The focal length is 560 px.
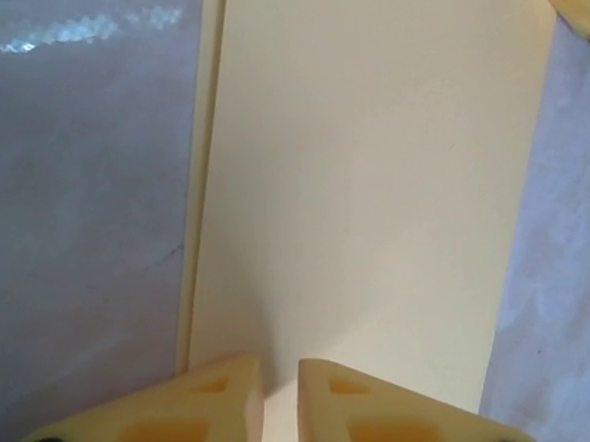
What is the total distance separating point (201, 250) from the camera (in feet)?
0.267

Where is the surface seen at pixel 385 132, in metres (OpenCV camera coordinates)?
(0.016, -0.016, 0.102)

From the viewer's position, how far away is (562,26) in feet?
0.443

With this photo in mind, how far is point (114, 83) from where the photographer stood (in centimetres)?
6.6

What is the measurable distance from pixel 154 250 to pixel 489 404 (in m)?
0.126

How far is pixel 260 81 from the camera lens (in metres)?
0.080

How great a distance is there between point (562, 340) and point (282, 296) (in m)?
0.135

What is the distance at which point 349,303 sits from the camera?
0.355ft

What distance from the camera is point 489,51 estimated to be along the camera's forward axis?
11.7cm

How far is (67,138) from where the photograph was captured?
64 millimetres

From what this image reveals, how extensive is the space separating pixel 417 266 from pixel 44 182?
0.263ft

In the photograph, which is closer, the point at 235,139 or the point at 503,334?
the point at 235,139

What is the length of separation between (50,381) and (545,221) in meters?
0.134

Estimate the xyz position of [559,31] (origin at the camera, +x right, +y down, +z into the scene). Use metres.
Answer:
(0.064, -0.046, 0.135)

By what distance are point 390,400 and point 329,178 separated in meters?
0.037

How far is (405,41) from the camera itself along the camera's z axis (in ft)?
0.322

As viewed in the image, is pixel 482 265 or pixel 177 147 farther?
pixel 482 265

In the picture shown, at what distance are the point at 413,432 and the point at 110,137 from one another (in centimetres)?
5.3

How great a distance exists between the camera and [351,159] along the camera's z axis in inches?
3.84

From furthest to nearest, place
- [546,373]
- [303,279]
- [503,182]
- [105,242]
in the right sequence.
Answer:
1. [546,373]
2. [503,182]
3. [303,279]
4. [105,242]

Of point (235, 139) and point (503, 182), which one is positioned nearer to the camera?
point (235, 139)

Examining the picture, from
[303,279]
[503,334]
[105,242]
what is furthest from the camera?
[503,334]

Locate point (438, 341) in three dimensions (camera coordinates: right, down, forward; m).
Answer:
(0.034, 0.028, 0.136)
